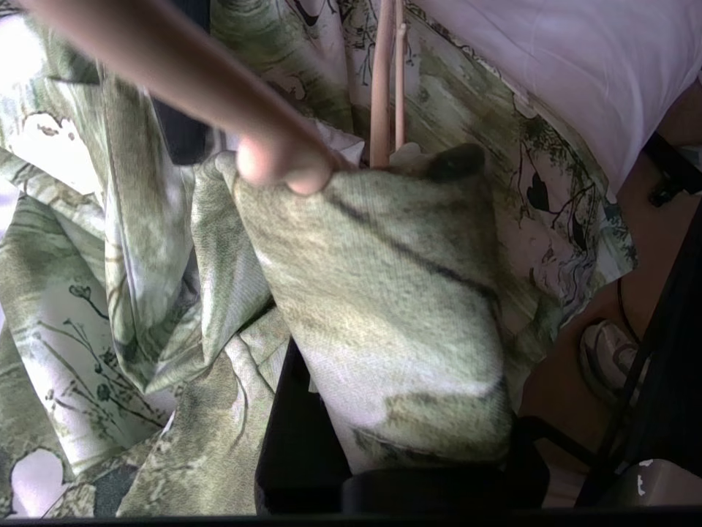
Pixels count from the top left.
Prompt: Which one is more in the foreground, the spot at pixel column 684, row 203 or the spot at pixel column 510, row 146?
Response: the spot at pixel column 510, row 146

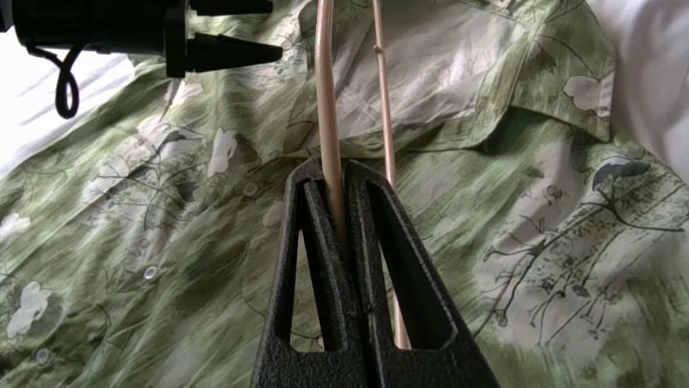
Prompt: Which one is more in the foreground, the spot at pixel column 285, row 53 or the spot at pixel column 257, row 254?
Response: the spot at pixel column 257, row 254

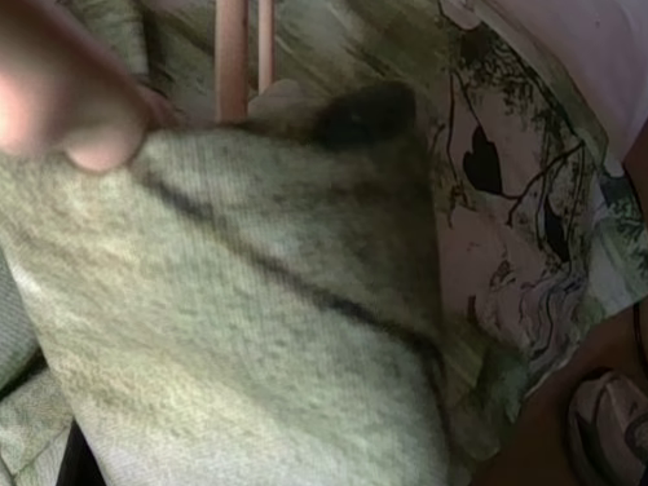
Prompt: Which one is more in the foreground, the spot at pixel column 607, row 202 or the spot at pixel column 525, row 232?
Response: the spot at pixel column 525, row 232

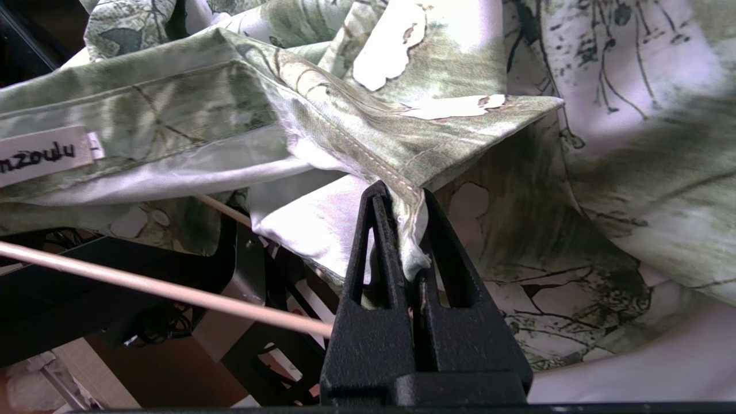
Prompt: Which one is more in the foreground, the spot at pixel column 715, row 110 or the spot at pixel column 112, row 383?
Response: the spot at pixel column 715, row 110

